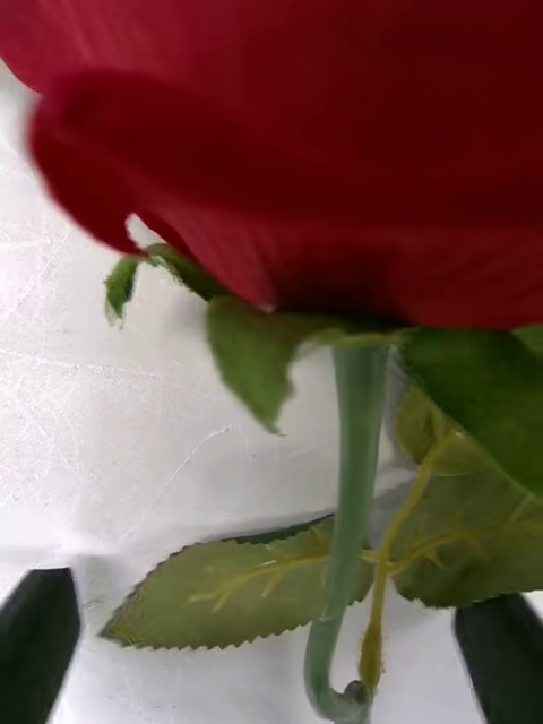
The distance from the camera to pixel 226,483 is 0.10 m.
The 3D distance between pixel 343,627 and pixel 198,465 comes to 0.06 m.
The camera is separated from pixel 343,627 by 0.11 m.
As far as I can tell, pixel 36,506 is 0.11 m from the camera.
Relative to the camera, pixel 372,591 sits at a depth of 0.11 m.
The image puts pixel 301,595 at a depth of 0.11 m.
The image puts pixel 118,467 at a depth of 0.10 m.
